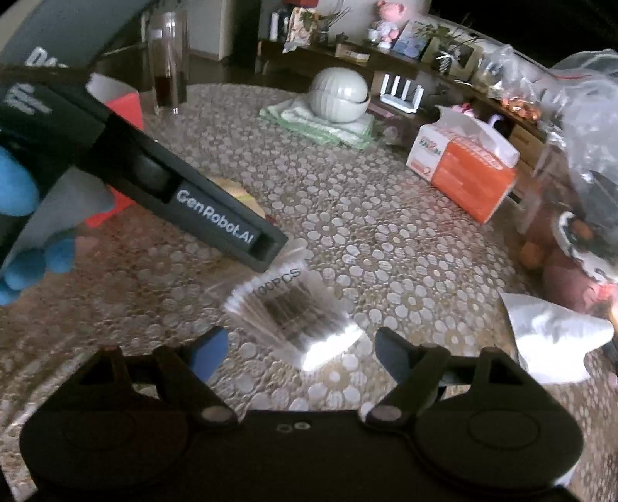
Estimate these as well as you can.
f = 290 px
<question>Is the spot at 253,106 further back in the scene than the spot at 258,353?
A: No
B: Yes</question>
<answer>B: Yes</answer>
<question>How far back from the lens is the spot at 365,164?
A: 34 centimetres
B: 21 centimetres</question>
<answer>A: 34 centimetres</answer>
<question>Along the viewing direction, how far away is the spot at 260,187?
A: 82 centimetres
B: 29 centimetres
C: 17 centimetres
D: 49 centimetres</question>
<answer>B: 29 centimetres</answer>
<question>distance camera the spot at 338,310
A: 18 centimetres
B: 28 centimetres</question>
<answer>A: 18 centimetres</answer>
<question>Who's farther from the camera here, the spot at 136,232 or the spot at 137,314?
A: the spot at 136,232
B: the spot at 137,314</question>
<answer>A: the spot at 136,232</answer>
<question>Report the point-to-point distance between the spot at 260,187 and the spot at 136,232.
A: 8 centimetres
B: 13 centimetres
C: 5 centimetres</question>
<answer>B: 13 centimetres</answer>
